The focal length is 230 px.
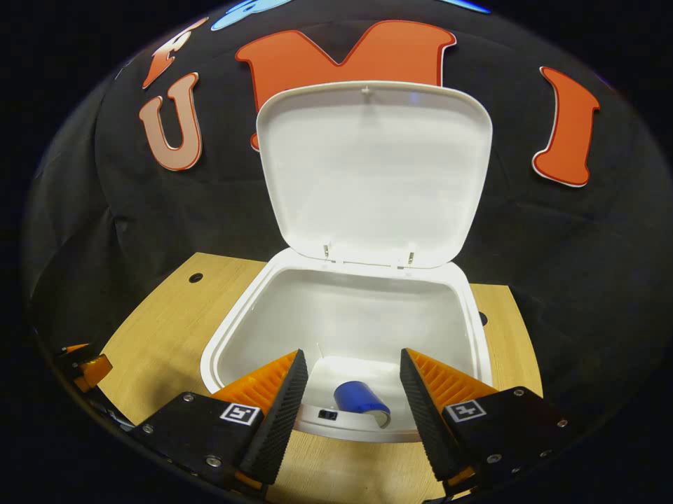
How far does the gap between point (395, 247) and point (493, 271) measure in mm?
416

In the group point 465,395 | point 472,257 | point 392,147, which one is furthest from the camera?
point 472,257

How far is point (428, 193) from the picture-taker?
161 mm

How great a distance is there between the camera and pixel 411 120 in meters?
0.127

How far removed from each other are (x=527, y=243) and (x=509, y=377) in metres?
0.321

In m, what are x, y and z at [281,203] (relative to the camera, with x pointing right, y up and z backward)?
(-0.054, 0.054, -0.209)

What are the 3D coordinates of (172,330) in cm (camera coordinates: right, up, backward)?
(-42.8, -22.2, -42.9)

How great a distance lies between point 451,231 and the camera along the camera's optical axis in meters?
0.174

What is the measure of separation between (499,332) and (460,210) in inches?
15.95

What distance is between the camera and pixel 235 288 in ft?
1.840

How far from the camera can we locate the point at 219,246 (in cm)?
64.8

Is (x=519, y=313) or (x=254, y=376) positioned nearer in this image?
(x=254, y=376)

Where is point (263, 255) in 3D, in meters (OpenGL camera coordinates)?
(-0.207, -0.009, -0.617)

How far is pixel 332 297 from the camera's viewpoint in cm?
26.4

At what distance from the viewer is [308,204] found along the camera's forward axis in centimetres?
20.1

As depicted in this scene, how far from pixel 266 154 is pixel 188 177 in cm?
42.5

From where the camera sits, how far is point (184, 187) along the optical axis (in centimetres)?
47.6

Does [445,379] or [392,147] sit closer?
[445,379]

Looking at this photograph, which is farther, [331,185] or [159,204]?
[159,204]

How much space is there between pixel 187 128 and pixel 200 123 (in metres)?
0.046

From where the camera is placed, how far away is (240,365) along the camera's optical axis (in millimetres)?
151

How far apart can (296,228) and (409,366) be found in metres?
0.173

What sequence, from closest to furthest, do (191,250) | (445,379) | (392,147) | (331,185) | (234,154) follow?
(445,379) < (392,147) < (331,185) < (234,154) < (191,250)
